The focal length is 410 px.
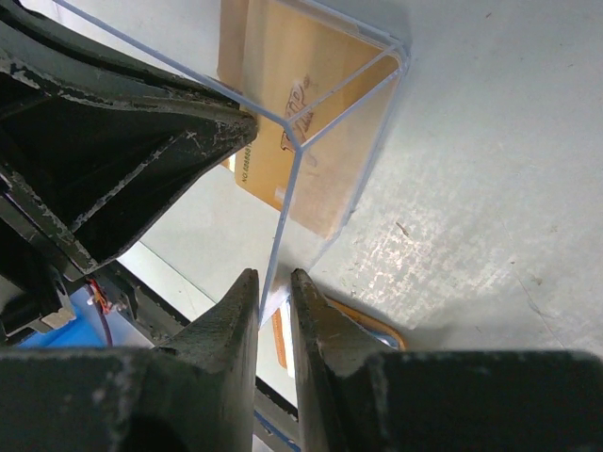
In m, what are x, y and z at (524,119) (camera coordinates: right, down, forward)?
(0.062, -0.030, 0.117)

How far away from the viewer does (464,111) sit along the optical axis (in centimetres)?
12.5

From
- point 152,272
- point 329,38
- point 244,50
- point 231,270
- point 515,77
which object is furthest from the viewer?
point 152,272

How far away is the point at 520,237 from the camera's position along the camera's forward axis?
0.14 m

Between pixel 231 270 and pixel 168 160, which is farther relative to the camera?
pixel 231 270

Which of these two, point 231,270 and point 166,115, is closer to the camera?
point 166,115

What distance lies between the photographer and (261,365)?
338 mm

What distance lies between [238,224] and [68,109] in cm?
14.1

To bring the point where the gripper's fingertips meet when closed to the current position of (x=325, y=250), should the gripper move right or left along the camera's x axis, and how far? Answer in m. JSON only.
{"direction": "right", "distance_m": 0.021}

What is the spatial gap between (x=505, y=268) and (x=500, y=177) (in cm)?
3.7

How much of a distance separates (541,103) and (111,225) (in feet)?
0.44

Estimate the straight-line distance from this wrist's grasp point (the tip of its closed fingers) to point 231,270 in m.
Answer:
0.13

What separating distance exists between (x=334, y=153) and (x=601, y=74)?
83 mm

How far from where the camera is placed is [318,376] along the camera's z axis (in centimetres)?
5.3

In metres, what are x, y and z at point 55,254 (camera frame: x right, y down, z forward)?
(-0.073, 0.008, 0.114)

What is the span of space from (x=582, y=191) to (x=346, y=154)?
75 millimetres

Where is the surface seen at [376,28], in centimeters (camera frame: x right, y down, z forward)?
(2.3, -6.0, 12.5)

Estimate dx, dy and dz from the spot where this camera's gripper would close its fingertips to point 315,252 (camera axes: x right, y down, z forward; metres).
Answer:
(0.016, -0.004, 0.053)

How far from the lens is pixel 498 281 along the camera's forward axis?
0.15m

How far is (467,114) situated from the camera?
0.12m

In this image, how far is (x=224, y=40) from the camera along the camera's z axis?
0.16m

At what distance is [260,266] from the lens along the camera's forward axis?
0.25 m

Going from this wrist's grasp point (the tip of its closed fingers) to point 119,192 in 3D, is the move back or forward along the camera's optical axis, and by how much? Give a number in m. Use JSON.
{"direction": "back", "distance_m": 0.019}

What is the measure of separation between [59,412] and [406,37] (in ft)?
0.41

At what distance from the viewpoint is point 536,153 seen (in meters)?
0.12

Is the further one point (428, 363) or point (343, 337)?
point (343, 337)

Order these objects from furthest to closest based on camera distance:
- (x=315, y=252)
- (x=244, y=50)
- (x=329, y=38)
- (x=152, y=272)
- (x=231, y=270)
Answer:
(x=152, y=272) > (x=231, y=270) > (x=315, y=252) > (x=244, y=50) > (x=329, y=38)
